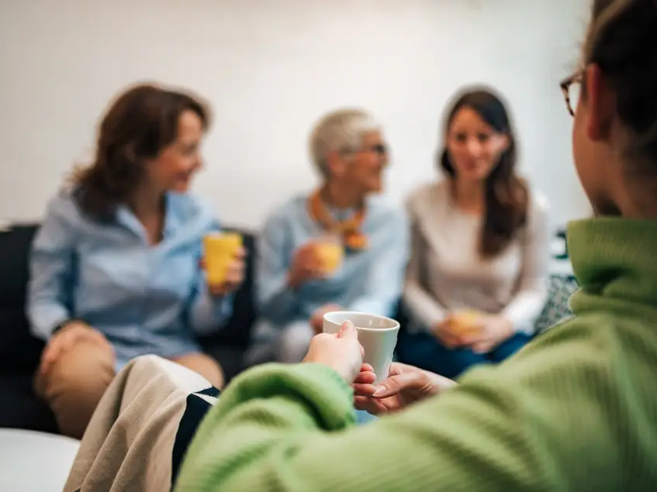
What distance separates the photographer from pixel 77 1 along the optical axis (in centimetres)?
225

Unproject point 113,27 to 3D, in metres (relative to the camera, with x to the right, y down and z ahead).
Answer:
(-0.83, -0.84, 2.28)

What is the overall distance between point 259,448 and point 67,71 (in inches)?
88.3

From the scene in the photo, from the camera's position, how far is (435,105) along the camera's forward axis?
8.46ft

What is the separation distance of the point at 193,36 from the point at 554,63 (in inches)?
61.0

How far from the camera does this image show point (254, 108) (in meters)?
2.43

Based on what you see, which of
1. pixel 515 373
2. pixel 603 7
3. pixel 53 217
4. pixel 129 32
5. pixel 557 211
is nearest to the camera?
pixel 515 373

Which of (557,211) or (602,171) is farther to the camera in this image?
(557,211)

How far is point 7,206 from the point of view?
2.29 metres

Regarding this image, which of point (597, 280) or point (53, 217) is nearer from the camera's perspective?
point (597, 280)

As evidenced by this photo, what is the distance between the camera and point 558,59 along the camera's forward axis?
8.20ft

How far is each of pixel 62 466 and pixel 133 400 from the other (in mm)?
263

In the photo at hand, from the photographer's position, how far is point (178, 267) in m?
1.67

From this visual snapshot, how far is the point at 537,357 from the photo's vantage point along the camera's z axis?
0.42m

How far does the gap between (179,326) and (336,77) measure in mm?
1325

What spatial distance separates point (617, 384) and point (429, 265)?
1.58 meters

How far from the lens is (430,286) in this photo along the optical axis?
6.43 ft

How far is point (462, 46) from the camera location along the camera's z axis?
8.37 feet

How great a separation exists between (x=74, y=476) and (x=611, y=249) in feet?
2.20

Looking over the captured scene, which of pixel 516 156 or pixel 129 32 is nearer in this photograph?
pixel 516 156

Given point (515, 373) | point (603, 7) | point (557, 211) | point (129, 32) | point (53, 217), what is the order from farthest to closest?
point (557, 211) → point (129, 32) → point (53, 217) → point (603, 7) → point (515, 373)

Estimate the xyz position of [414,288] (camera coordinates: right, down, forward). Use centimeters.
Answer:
(28, 14, 192)

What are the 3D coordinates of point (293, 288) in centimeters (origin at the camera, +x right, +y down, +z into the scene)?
(-11, 14, 187)
